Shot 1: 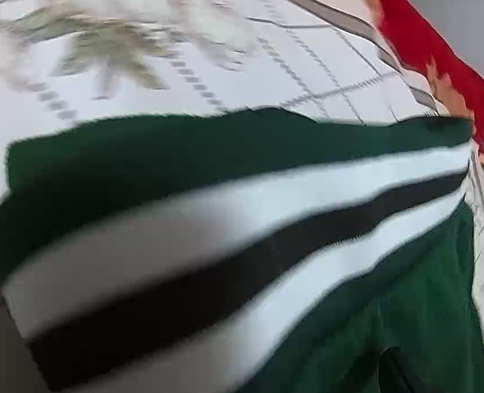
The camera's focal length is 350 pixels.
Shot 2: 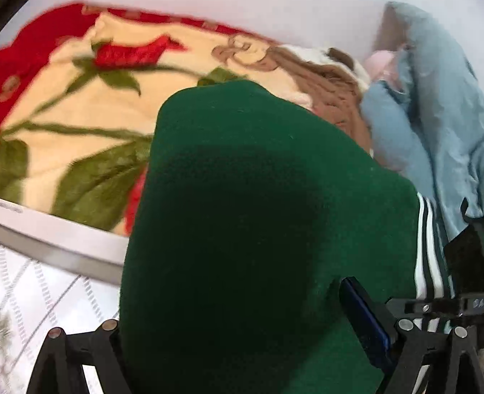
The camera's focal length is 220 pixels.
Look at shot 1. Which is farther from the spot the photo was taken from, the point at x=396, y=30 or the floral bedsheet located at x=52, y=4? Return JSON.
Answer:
{"value": "point at x=396, y=30"}
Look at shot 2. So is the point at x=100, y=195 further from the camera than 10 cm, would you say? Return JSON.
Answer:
{"value": true}
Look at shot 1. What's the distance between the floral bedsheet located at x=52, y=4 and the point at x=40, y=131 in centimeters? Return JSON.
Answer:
{"value_cm": 5.8}
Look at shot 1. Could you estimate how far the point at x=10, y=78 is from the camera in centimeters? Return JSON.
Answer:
{"value_cm": 9.5}
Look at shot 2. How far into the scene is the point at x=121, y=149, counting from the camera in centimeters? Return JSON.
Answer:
{"value_cm": 22.8}
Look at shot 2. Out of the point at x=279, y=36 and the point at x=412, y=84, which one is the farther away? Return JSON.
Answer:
{"value": "point at x=279, y=36"}
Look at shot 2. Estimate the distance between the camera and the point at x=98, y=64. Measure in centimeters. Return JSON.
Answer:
{"value_cm": 25.8}
